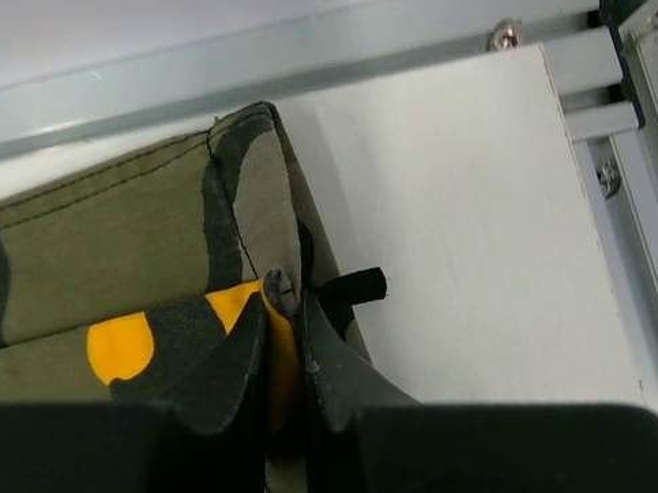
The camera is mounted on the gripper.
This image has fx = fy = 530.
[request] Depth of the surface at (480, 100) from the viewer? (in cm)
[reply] Depth: 18.1 centimetres.
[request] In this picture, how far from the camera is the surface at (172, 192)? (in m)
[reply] 0.176 metres, roughly.
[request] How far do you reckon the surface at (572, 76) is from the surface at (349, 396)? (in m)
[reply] Roughly 0.170 metres.
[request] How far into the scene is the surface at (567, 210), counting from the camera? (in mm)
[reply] Around 177 millimetres.
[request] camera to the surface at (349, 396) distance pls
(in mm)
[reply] The depth is 82 millimetres.
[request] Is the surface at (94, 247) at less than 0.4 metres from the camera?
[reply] yes
